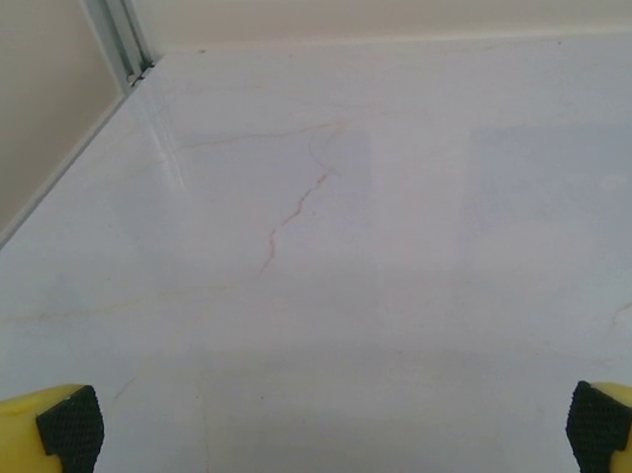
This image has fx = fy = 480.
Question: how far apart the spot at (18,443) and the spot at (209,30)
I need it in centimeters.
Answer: about 53.0 cm

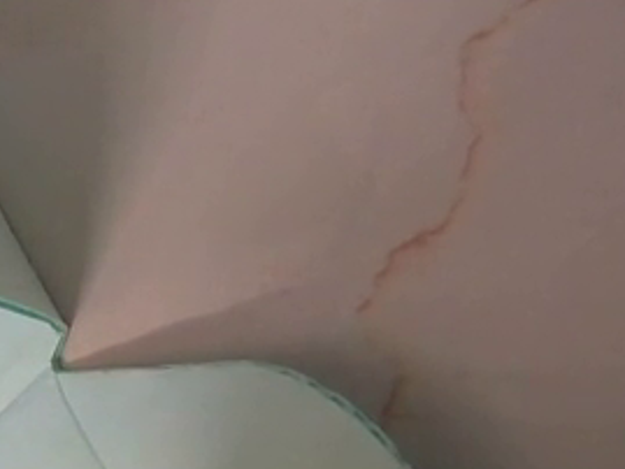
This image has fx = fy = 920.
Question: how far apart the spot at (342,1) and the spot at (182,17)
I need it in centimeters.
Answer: about 1.7 cm

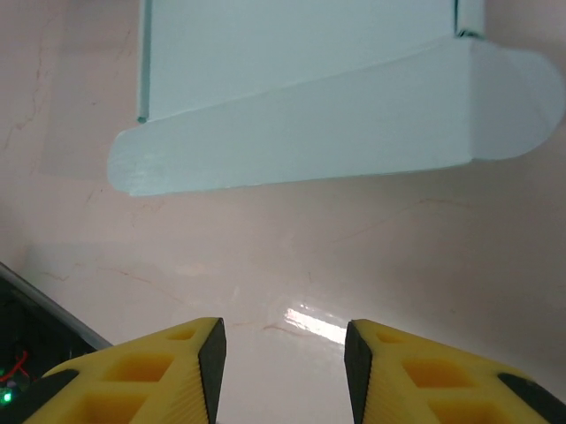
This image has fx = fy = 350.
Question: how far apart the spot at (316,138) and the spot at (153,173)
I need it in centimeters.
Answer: about 8.5 cm

